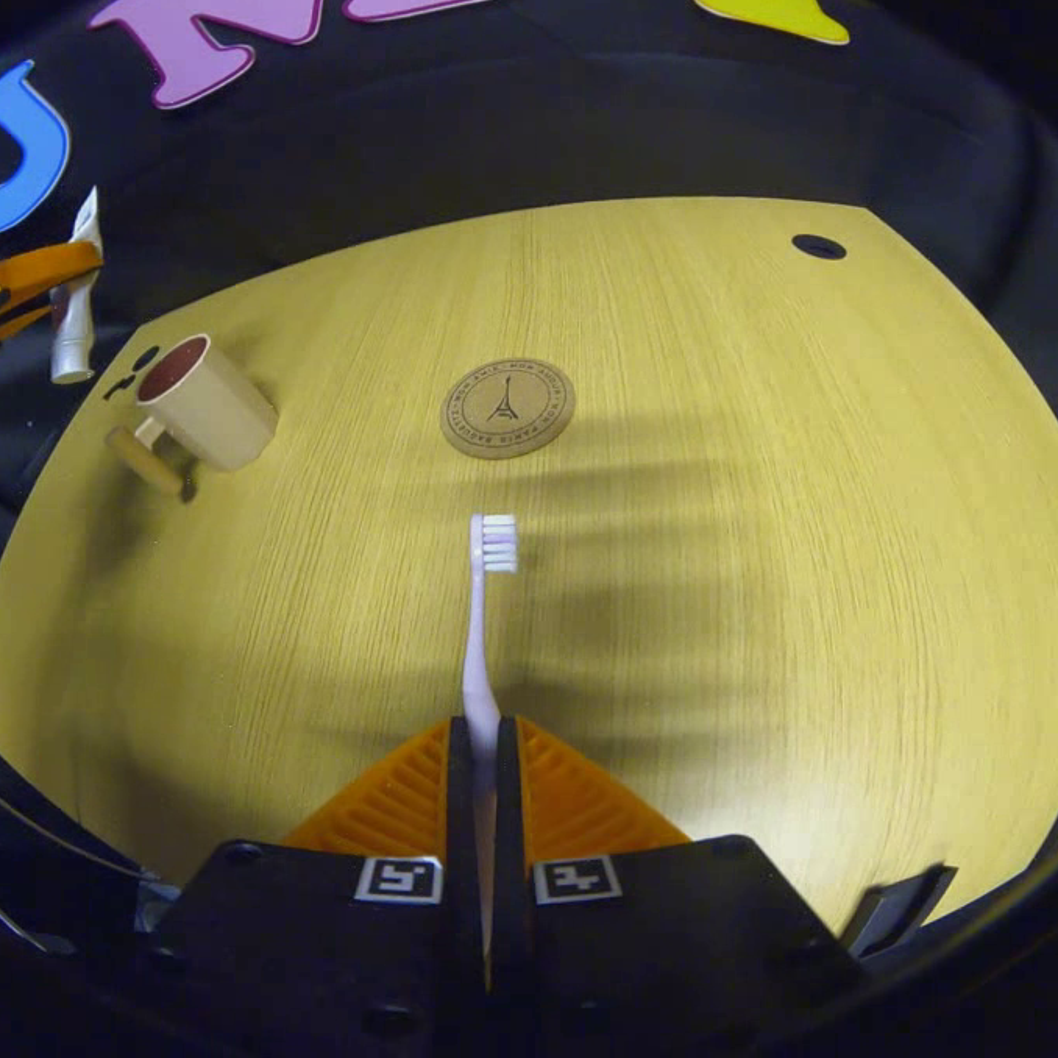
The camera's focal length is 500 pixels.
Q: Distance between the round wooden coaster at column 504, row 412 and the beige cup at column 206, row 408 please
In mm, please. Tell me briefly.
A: Roughly 220 mm.
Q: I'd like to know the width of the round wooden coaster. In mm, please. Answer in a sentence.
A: My estimate is 90 mm.
